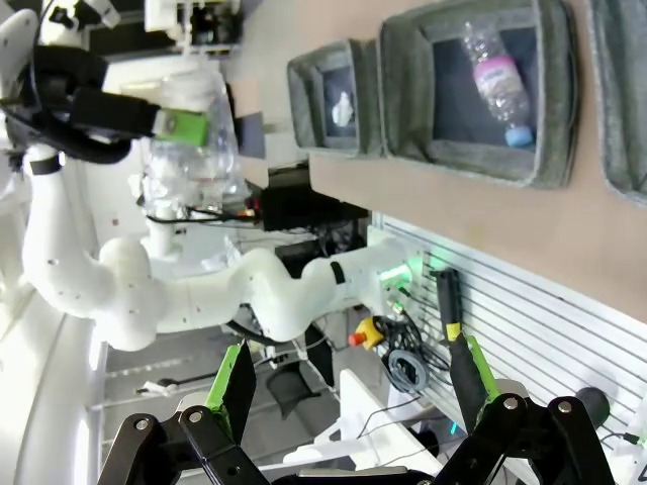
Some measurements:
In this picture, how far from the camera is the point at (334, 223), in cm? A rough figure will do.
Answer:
217 cm or so.
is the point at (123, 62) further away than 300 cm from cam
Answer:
Yep
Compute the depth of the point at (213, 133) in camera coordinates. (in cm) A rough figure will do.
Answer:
27 cm or so.
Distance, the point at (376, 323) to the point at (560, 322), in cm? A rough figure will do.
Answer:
approx 59 cm
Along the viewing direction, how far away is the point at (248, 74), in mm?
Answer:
Close to 4524 mm.
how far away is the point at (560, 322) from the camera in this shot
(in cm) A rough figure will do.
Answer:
Close to 53 cm.
